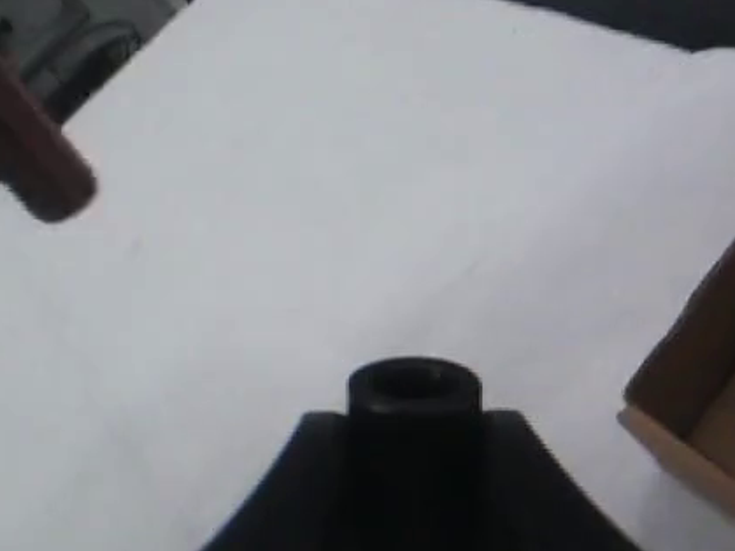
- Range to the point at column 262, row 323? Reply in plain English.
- Looks like 41.7 cm.
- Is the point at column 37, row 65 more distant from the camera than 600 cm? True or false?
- false
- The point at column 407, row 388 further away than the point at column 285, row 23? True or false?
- false
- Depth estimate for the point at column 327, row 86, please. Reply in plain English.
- Looks like 50.3 cm.
